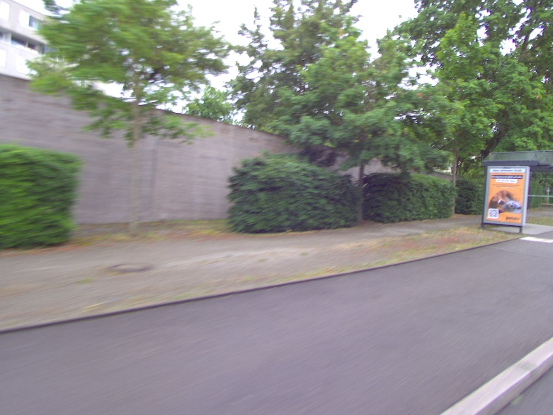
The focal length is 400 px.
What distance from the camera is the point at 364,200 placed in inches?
519

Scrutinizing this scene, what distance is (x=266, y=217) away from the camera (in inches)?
420

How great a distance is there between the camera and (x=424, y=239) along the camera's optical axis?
10707mm

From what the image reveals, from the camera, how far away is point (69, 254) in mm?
7129

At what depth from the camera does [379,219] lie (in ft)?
47.7

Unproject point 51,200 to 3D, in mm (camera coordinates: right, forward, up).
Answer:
(-4156, 7537, 121)

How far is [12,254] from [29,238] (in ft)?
1.90

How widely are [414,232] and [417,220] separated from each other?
3.74 meters

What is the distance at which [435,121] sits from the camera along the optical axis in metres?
12.5

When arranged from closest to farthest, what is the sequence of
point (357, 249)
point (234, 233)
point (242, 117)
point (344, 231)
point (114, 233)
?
1. point (357, 249)
2. point (114, 233)
3. point (234, 233)
4. point (344, 231)
5. point (242, 117)

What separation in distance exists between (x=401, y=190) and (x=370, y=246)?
625cm

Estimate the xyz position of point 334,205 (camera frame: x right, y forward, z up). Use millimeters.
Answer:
(1803, 12257, 72)

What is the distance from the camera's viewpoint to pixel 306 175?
11373 millimetres

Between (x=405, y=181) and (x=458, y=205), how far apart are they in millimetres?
6593

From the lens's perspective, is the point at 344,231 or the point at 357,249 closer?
the point at 357,249

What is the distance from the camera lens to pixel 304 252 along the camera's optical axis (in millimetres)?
8262

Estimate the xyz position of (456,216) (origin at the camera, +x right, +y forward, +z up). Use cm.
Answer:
(831, 1799, -40)

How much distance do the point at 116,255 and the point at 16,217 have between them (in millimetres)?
1870

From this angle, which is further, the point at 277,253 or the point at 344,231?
the point at 344,231

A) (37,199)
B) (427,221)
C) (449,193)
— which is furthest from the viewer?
(449,193)

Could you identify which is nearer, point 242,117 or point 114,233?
point 114,233

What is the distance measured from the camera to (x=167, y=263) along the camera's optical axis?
21.9 feet

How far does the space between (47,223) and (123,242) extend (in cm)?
146
